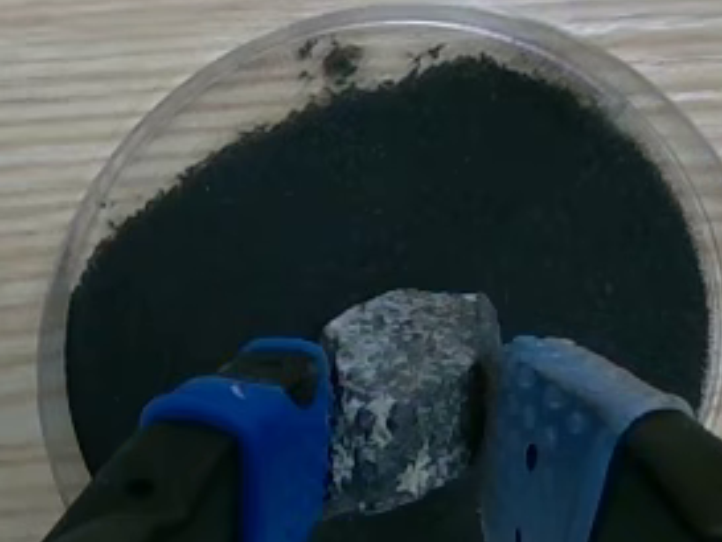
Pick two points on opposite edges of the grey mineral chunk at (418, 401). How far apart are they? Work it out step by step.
Physical size ≈ 2.0 cm
Endpoints: (338, 403), (480, 401)
Apparent size = √((480 - 338)² + (403 - 401)²) = 142 px
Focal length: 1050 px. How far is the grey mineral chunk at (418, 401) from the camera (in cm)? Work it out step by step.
Depth = focal length · physical size / apparent size = 1050 · 2.0 / 142 = 14.8 cm
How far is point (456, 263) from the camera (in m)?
0.14
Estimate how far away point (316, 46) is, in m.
0.13
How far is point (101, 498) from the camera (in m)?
0.10
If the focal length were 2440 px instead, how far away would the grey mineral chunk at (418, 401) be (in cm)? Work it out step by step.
Depth = focal length · physical size / apparent size = 2440 · 2.0 / 142 = 34.4 cm
